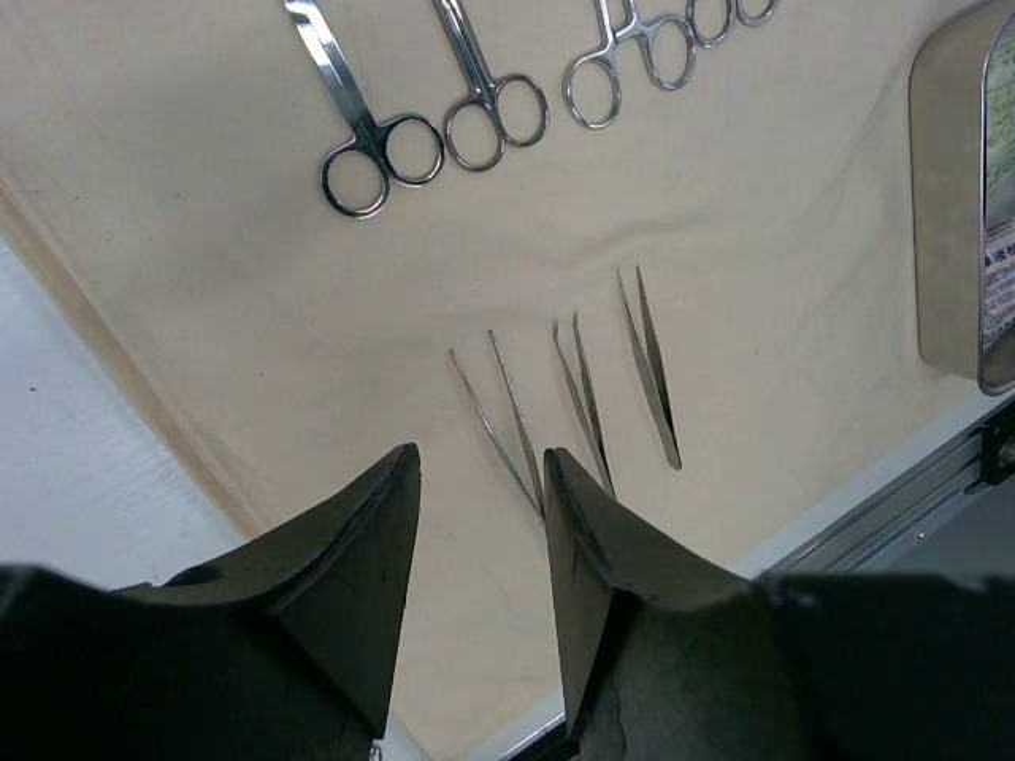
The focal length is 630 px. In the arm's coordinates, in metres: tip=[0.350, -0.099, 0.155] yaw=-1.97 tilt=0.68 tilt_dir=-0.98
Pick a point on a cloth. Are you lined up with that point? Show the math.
Cloth: pixel (279, 332)
Where the gripper would land if lowered straight down: (368, 330)
Offset right in the image ~ -0.036 m
Offset up in the image ~ 0.003 m
Image right, in the arm's axes = (cos(yaw), sin(yaw)) = (cos(-1.97), sin(-1.97)) = (-0.389, -0.921)
Image up, in the arm's axes = (-sin(yaw), cos(yaw)) = (0.921, -0.389)
Move = offset right * image right + offset up * image up = -0.036 * (-0.389, -0.921) + 0.003 * (0.921, -0.389) = (0.017, 0.032) m
Goal = tip + move = (0.350, -0.099) + (0.017, 0.032) = (0.367, -0.067) m
Distance to move = sqrt(0.017**2 + 0.032**2) = 0.036 m
Lined up (within 0.02 m)? 0.036 >= 0.02, so no
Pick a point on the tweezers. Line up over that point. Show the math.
Tweezers: pixel (646, 349)
Where the gripper would land if lowered straight down: (368, 330)
Offset right in the image ~ 0.147 m
Offset up in the image ~ -0.024 m
Image right, in the arm's axes = (cos(yaw), sin(yaw)) = (cos(-1.97), sin(-1.97)) = (-0.389, -0.921)
Image up, in the arm's axes = (-sin(yaw), cos(yaw)) = (0.921, -0.389)
Move = offset right * image right + offset up * image up = 0.147 * (-0.389, -0.921) + (-0.024) * (0.921, -0.389) = (-0.079, -0.126) m
Goal = tip + move = (0.350, -0.099) + (-0.079, -0.126) = (0.271, -0.225) m
Distance to move = sqrt((-0.079)**2 + (-0.126)**2) = 0.149 m
Already lined up (within 0.02 m)? 0.149 >= 0.02, so no
